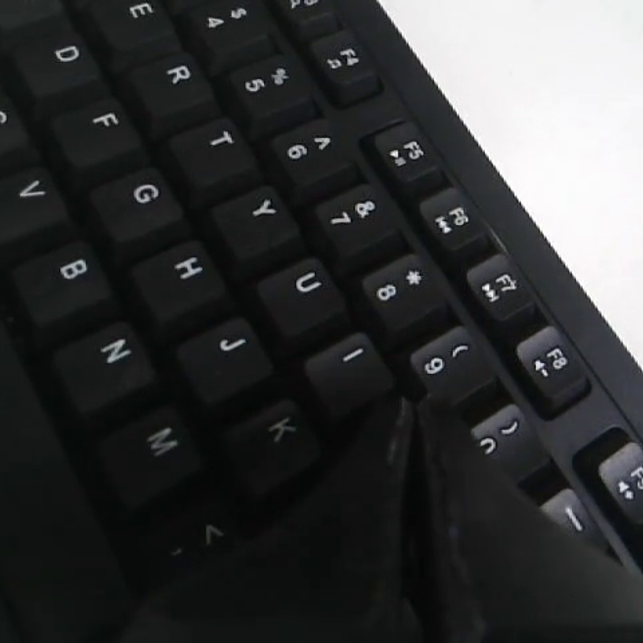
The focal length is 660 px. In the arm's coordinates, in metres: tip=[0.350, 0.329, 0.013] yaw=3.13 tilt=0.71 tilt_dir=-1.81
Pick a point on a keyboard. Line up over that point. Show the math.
Keyboard: at (180, 268)
Spot straight below the gripper: (404, 483)
Gap right in the picture ≈ -0.046 m
Gap up in the picture ≈ 0.040 m
Picture right, in the arm's axes = (cos(yaw), sin(yaw)) = (cos(3.13), sin(3.13)) = (-1.000, 0.012)
Picture up, in the arm's axes = (-sin(yaw), cos(yaw)) = (-0.012, -1.000)
Move = gap right × picture right + gap up × picture up = -0.046 × (-1.000, 0.012) + 0.040 × (-0.012, -1.000) = (0.046, -0.041) m
New position = tip + move = (0.350, 0.329) + (0.046, -0.041) = (0.396, 0.288) m
Length of the move = √(0.046² + (-0.041)²) = 0.062 m
Lined up before moving (within 0.02 m)? 0.062 ≥ 0.02, so no
